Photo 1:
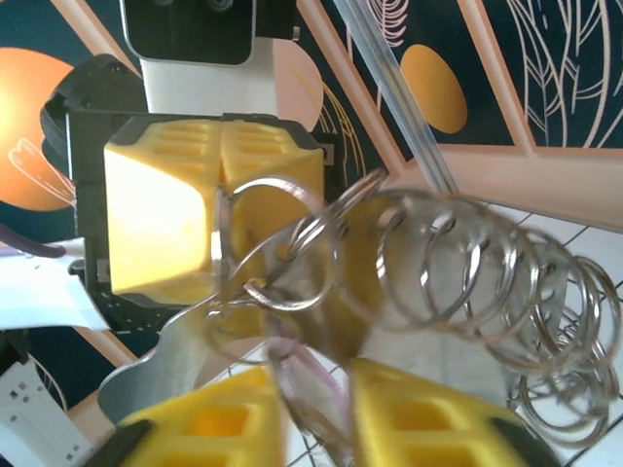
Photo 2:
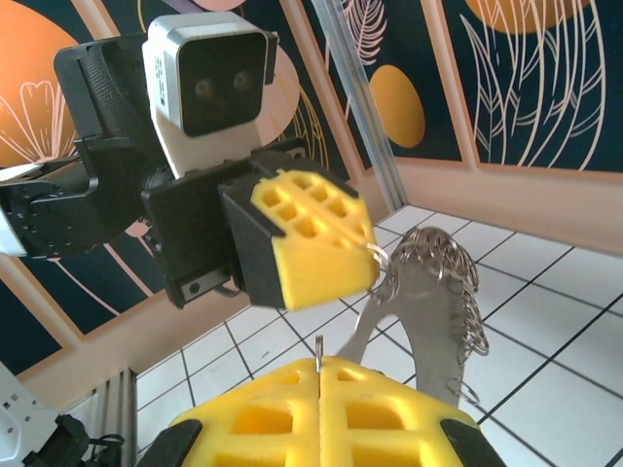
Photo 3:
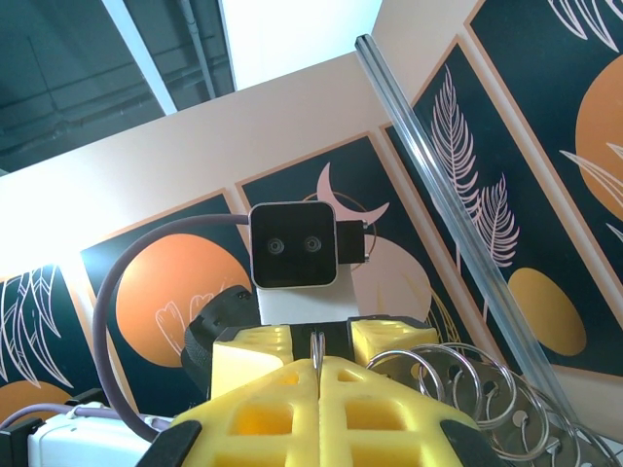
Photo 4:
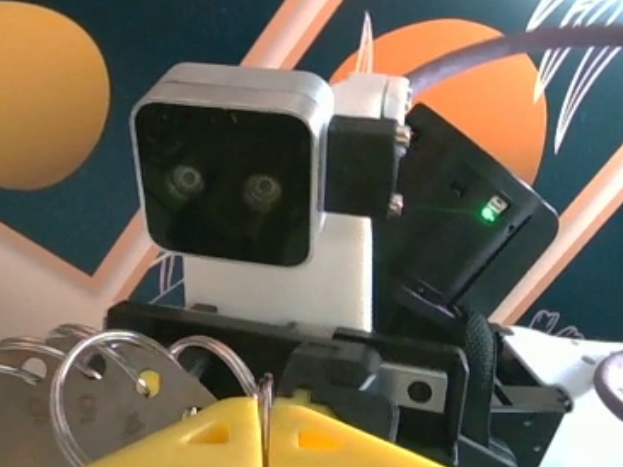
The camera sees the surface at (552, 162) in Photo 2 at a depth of 56.1 centimeters.
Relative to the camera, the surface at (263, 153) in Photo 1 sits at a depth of 9.0 centimeters.
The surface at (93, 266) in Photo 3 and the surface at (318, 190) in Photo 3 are 48.0 centimeters apart.
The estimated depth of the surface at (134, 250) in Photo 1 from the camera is 8.1 centimeters.
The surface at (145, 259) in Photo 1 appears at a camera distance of 7.9 centimeters.
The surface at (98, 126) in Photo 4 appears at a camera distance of 61.3 centimeters.
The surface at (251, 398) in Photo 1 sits 7.1 centimeters from the camera.
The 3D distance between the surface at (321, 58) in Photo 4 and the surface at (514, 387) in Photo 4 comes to 39.8 centimeters.
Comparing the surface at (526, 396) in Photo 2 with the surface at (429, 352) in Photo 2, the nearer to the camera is the surface at (429, 352) in Photo 2.
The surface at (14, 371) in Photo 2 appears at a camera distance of 71.6 centimeters.
